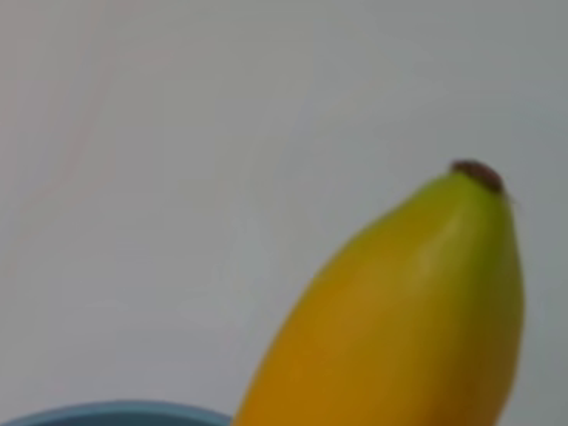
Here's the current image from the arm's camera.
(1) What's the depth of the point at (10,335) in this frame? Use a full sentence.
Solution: The distance from the camera to the point at (10,335) is 344mm.
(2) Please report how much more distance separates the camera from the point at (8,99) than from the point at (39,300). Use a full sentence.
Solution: Behind the point at (39,300), at a greater camera distance, sits the point at (8,99), by 78mm.
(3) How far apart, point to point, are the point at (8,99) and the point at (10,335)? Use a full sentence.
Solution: The point at (8,99) and the point at (10,335) sit about 130mm from each other.
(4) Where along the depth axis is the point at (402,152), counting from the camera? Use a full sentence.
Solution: The camera depth at the point at (402,152) is 318mm.
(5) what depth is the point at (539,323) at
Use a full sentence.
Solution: The distance between the camera and the point at (539,323) comes out to 265mm.
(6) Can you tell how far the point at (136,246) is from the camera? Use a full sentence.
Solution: The depth of the point at (136,246) is 343mm.
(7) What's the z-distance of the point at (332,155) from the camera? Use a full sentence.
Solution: By my estimate, the point at (332,155) is 329mm from the camera.
